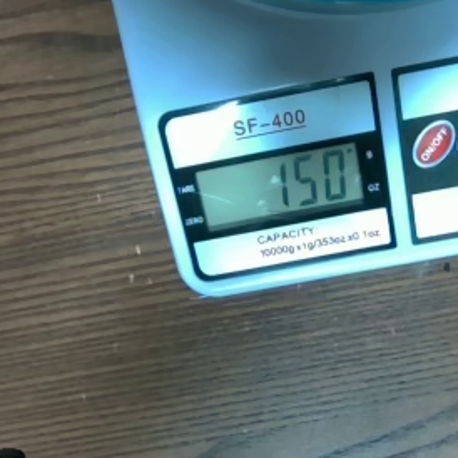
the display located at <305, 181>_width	2.0 cm.
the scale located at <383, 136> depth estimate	17.1 cm.
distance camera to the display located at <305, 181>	17.6 cm.
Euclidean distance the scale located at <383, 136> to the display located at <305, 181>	2.9 cm.
